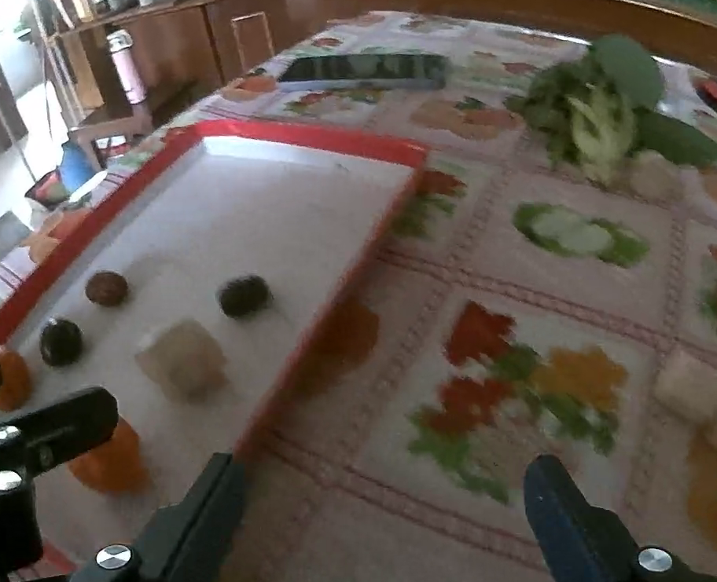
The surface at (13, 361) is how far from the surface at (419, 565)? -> 9.1 inches
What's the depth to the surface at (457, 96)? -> 16.0 inches
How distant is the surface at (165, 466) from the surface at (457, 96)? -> 14.8 inches
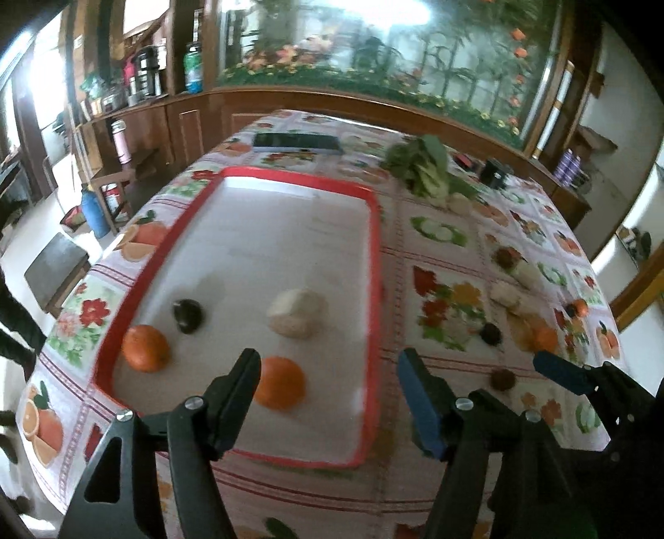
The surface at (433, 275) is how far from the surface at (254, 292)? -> 7.2 inches
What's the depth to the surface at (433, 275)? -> 10.2 inches
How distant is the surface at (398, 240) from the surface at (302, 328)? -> 6.6 inches
